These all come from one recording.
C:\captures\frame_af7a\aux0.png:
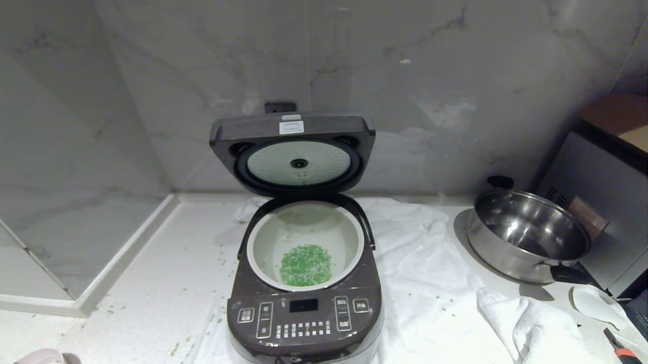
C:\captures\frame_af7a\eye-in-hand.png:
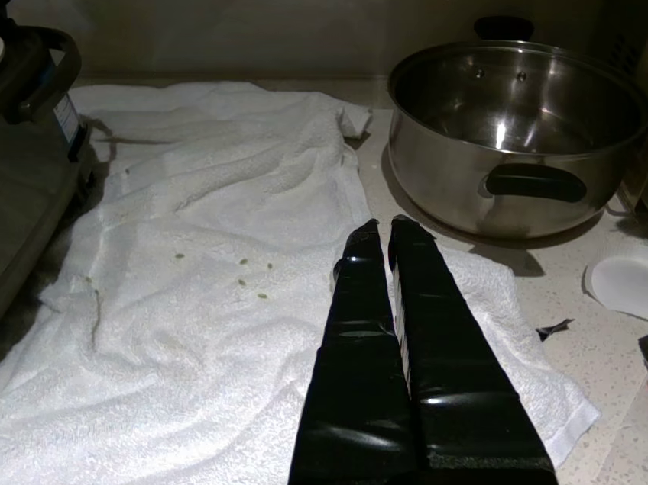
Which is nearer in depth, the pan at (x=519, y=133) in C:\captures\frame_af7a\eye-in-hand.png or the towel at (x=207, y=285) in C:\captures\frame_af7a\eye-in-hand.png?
The towel
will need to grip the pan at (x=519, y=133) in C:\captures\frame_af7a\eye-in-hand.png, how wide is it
0.225 metres
